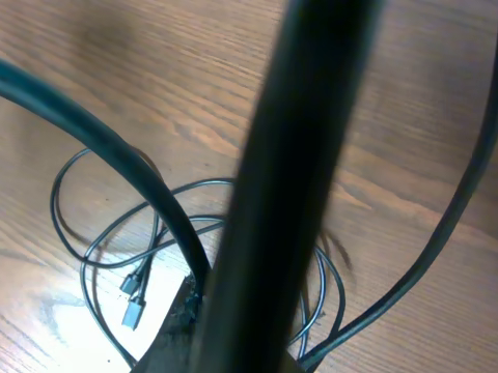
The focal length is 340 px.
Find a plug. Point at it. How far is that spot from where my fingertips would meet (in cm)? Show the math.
Where the fingertips would meet: at (201, 308), depth ≈ 9.5 cm
Plug: at (137, 304), depth ≈ 33.3 cm
Forward = object depth − fingertip depth = 33.3 − 9.5 = 23.8 cm
Right of the fingertips ≈ -6.4 cm
Down from the fingertips ≈ 8.3 cm
Total distance = √(forward² + right² + down²) = √(23.8² + (-6.4)² + 8.3²) = 26.0 cm
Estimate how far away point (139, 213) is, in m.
0.348
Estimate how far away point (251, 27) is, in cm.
35.1
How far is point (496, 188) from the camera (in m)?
0.293
